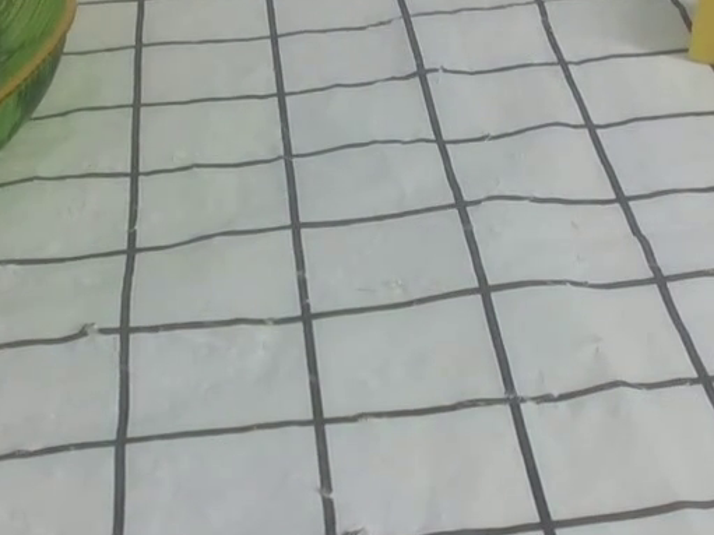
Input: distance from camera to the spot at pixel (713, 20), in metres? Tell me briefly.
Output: The estimated depth of the spot at pixel (713, 20) from the camera is 0.429 m.
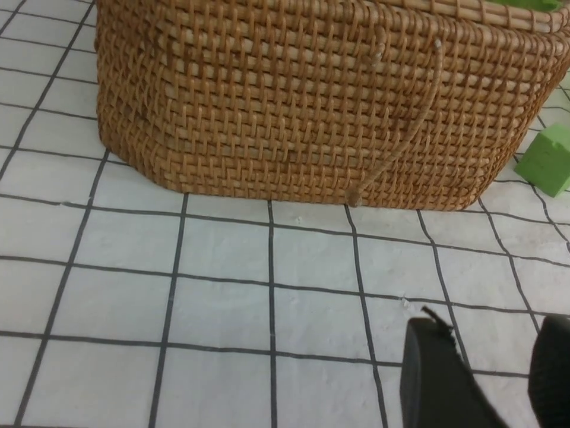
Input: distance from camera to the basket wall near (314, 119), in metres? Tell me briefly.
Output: The estimated depth of the basket wall near (314, 119) from the camera is 0.285 m.
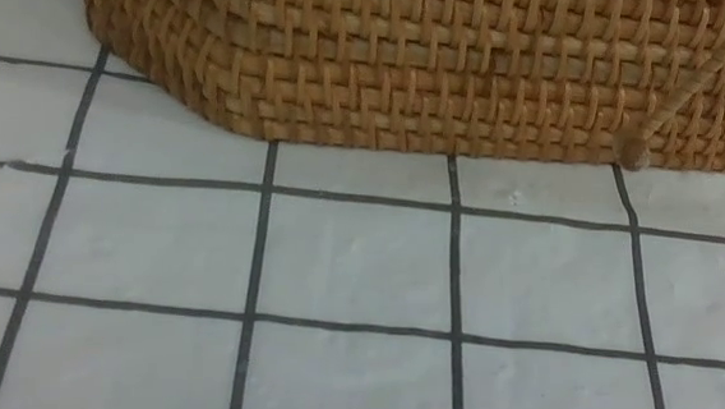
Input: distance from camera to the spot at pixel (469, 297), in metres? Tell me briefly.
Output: The estimated depth of the spot at pixel (469, 297) from the camera is 0.285 m.
